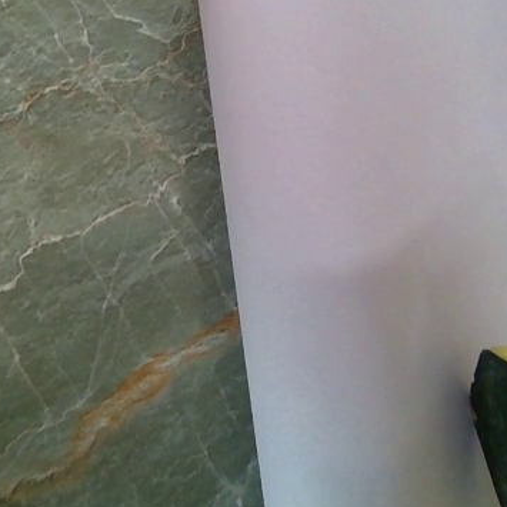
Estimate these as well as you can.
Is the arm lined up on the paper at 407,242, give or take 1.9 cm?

no

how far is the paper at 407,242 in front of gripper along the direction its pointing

approximately 23 mm

